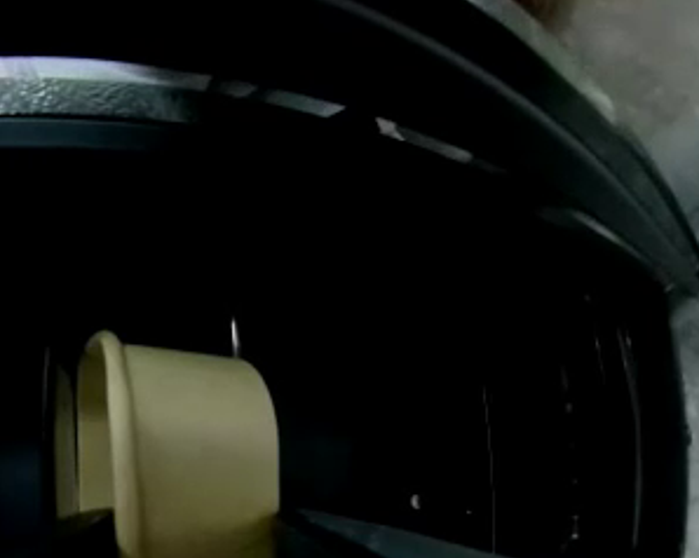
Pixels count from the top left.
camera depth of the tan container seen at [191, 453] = 7.4 cm.
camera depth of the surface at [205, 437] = 8.0 cm.
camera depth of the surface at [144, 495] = 6.1 cm.
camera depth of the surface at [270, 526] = 8.2 cm.
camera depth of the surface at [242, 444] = 8.6 cm.
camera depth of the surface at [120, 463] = 6.0 cm.
